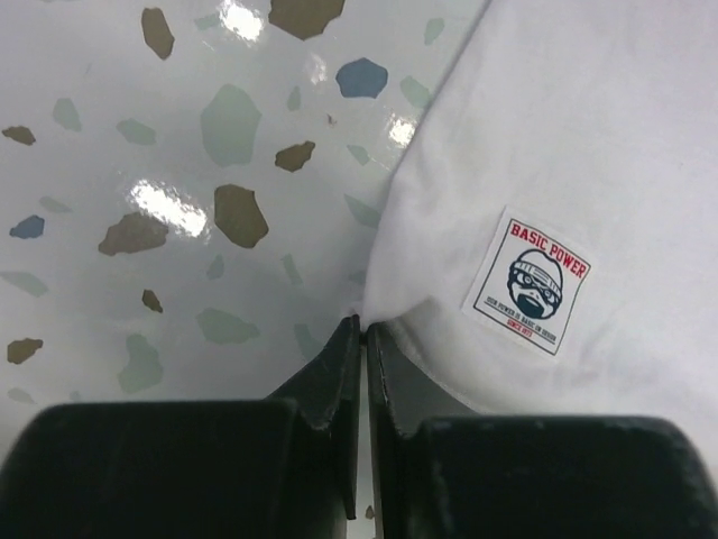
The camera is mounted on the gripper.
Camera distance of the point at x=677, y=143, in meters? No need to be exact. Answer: 0.15 meters
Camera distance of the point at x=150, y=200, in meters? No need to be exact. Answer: 0.14 meters
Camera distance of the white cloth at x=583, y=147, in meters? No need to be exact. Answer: 0.15 meters
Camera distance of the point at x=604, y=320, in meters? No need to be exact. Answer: 0.16 meters
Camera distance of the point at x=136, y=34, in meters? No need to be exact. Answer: 0.13 meters
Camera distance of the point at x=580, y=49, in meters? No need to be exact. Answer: 0.14 meters
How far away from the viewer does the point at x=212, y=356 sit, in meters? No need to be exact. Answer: 0.15 meters
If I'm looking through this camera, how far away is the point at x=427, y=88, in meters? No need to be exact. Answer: 0.14 meters
